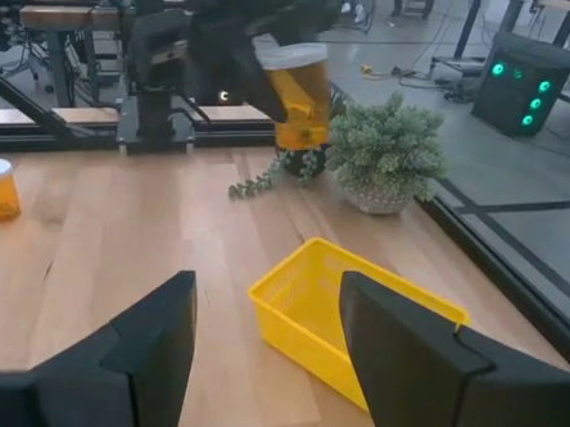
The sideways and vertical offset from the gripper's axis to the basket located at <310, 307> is 0.070 m to the right and 0.159 m down.
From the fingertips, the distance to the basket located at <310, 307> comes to 0.314 m.
